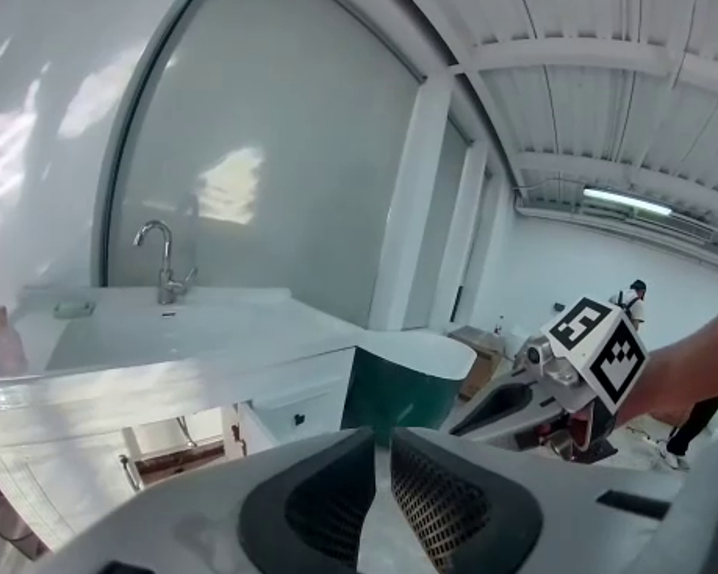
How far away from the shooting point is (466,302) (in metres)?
2.90

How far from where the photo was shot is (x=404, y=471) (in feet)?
0.28

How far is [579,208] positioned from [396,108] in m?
3.48

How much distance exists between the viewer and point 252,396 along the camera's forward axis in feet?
1.62

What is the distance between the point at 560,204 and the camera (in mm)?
3184

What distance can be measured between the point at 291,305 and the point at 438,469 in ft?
2.99

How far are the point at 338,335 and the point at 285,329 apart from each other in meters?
0.16

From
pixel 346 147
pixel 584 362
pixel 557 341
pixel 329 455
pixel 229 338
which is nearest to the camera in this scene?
pixel 329 455

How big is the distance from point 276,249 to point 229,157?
447 millimetres

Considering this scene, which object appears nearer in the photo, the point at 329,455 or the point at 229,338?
the point at 329,455

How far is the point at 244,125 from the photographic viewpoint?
0.86 metres

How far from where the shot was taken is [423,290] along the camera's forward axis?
2.18 m

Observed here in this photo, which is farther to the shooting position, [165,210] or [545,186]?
[545,186]

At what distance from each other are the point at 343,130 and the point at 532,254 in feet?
12.02

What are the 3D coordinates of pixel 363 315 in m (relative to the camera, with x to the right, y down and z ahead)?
(0.032, 0.198, 1.656)

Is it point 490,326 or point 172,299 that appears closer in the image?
point 172,299

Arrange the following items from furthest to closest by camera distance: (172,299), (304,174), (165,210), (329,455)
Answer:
(304,174) > (165,210) > (172,299) > (329,455)

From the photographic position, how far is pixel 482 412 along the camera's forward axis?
197 millimetres

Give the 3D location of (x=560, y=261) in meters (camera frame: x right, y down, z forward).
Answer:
(3.266, -0.493, 3.115)

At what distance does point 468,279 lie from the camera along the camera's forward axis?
114.10 inches

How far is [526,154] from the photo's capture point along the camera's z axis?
239.4cm

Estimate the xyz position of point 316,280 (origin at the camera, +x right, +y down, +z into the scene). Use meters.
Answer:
(-0.233, -0.036, 1.302)

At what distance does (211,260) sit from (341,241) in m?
0.71
